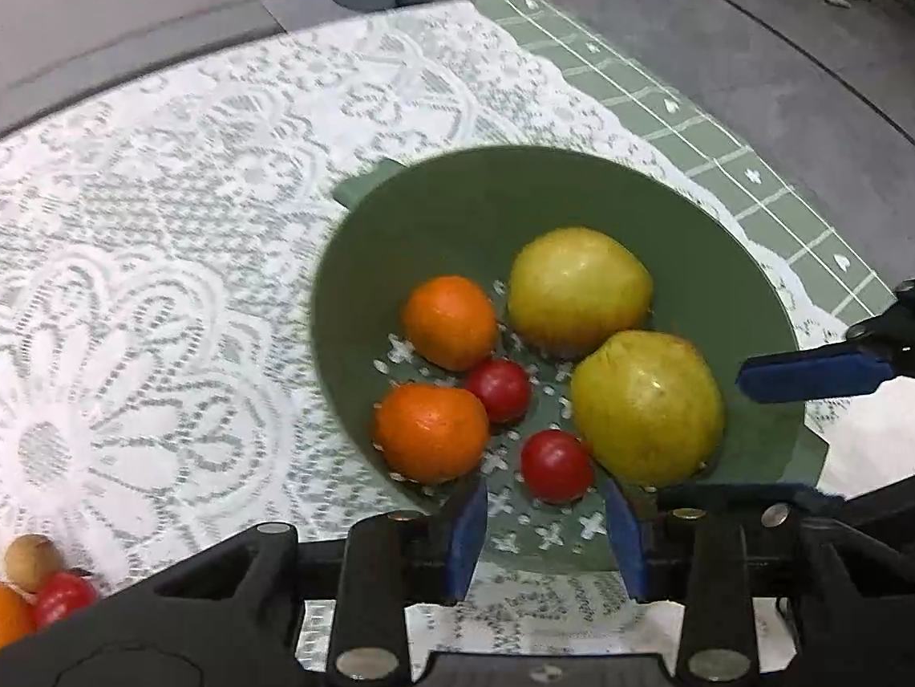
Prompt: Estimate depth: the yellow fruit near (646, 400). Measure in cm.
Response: 24.0 centimetres

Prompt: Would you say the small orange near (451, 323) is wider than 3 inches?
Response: no

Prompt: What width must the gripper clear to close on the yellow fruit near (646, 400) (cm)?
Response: 6.3 centimetres

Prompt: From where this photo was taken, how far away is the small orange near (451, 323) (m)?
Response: 0.258 metres

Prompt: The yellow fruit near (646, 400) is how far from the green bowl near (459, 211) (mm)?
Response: 121 millimetres

